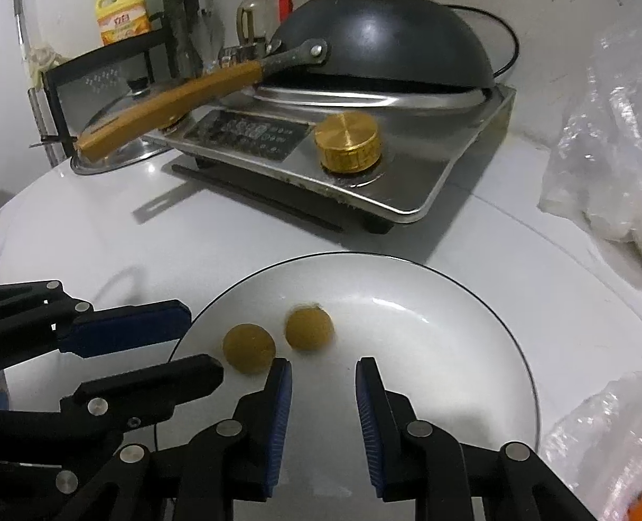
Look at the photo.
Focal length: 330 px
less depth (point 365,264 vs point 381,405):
Point 381,405
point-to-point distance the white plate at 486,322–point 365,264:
77 mm
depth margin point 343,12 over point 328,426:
128 mm
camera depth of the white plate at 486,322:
152 mm
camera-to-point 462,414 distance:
138 mm
